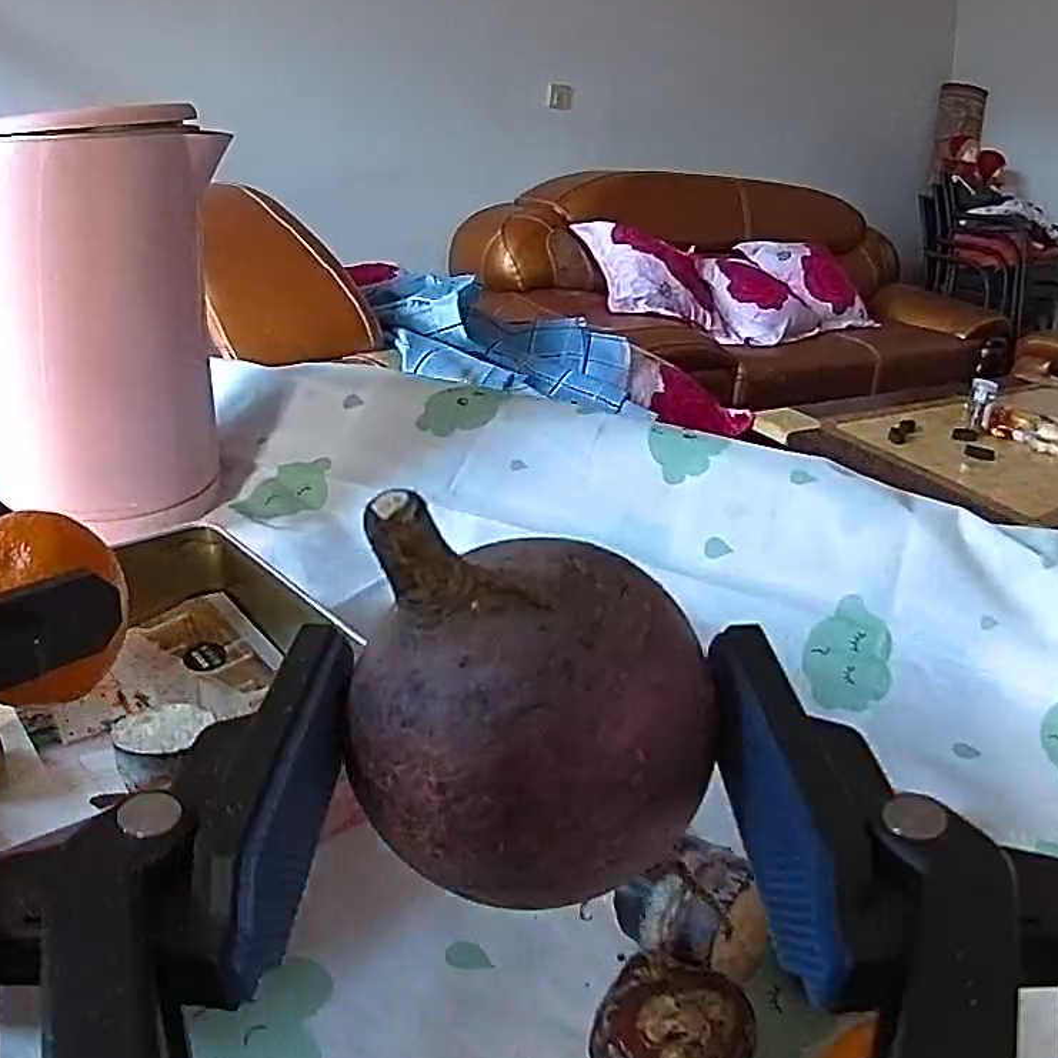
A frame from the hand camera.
Query: If x-coordinates increased from the right edge toward the left edge, would the pink kettle have a lower x-coordinate than the dark purple round fruit near column 533, row 694?
Result: no
Query: Considering only the pink kettle and the dark purple round fruit near column 533, row 694, is the pink kettle in the background or the foreground?
Result: the background
Query: Which horizontal direction in the image must a gripper holding the pink kettle go to deliver it to the dark purple round fruit near column 533, row 694, left or right?
Result: right
